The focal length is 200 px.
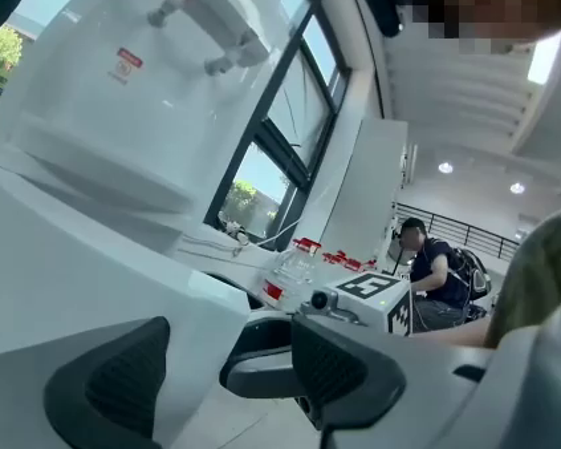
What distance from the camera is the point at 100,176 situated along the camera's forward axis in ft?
0.47

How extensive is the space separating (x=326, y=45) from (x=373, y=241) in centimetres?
190.1

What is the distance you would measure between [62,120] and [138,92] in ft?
0.32

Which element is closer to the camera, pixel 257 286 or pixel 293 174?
pixel 257 286

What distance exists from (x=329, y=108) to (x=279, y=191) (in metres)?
1.01

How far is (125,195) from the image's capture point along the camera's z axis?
176 millimetres

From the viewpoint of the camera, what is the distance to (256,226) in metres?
1.56

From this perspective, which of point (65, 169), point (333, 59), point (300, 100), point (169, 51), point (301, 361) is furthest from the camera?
point (333, 59)

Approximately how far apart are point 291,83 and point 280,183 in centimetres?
76.8

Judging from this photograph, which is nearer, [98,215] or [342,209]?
[98,215]

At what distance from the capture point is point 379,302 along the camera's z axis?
0.17 metres

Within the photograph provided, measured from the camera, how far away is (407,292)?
0.18 m

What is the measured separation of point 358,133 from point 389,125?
28.4cm

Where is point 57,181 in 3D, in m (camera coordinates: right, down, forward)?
(-0.210, -0.043, 0.116)

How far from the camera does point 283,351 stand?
134 millimetres

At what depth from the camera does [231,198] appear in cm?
122.3

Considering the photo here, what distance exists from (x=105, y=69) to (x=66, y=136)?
4.20 inches

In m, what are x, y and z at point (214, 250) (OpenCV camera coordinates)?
(-0.251, 0.101, 0.733)

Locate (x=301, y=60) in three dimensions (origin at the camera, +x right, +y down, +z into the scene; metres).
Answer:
(0.221, -1.236, 1.303)

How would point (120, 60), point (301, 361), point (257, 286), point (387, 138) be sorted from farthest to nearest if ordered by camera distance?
point (387, 138)
point (257, 286)
point (120, 60)
point (301, 361)

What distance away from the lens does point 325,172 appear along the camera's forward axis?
1.80 m

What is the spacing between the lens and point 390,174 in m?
1.55

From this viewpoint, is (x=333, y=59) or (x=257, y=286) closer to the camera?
(x=257, y=286)
